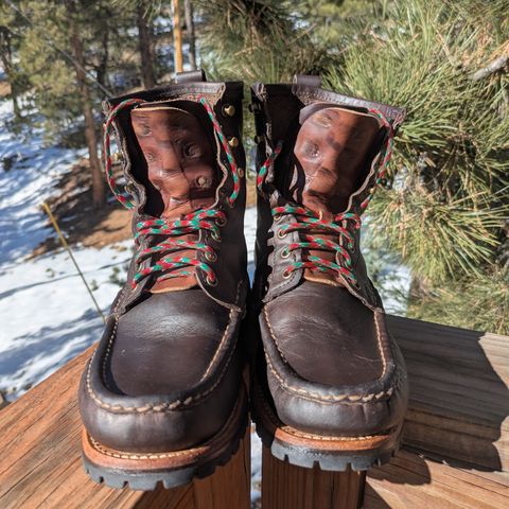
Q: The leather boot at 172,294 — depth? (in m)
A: It's roughly 0.535 m from the lens.
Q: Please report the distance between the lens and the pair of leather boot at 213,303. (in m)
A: Looks like 0.532 m.
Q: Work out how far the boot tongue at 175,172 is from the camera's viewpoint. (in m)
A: Roughly 0.570 m from the viewpoint.
